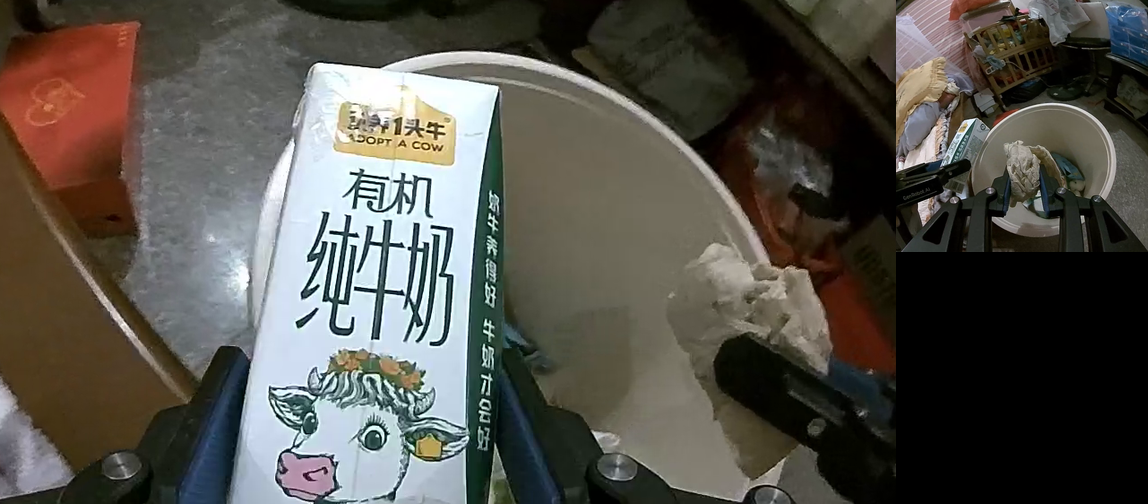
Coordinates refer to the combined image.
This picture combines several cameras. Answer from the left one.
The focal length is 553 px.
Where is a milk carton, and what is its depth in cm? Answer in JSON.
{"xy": [381, 326], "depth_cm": 10.2}
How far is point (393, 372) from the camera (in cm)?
9.8
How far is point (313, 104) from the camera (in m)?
0.125
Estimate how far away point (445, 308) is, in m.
0.104
